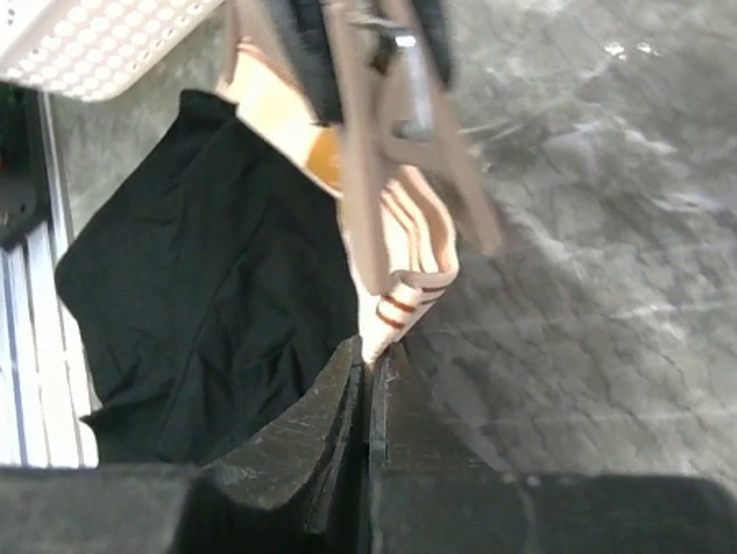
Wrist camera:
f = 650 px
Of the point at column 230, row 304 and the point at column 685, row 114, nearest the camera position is the point at column 685, row 114.
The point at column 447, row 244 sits 140 mm from the camera.
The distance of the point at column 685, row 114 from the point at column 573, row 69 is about 47 mm.
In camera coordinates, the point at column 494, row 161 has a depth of 256 mm.
